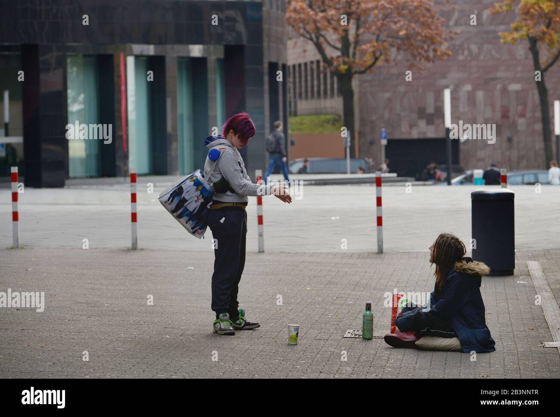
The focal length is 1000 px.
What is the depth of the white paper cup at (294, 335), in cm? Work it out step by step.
Endpoints: (293, 324), (293, 344)
Actual size ≈ 15.3 cm
Size in pixels = 344 - 324 = 20 px
Distance from the camera = focal length · actual size / size in pixels = 1000 · 15.3 / 20 = 765.0 cm
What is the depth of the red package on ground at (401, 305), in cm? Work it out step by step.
Endpoints: (397, 292), (394, 333)
Actual size ≈ 31.3 cm
Size in pixels = √((397 - 394)² + (333 - 292)²) = 41 px
Distance from the camera = focal length · actual size / size in pixels = 1000 · 31.3 / 41 = 763.4 cm
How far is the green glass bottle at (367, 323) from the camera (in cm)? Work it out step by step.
Endpoints: (368, 301), (367, 340)
Actual size ≈ 29.0 cm
Size in pixels = √((368 - 367)² + (340 - 301)²) = 39 px
Distance from the camera = focal length · actual size / size in pixels = 1000 · 29.0 / 39 = 743.6 cm
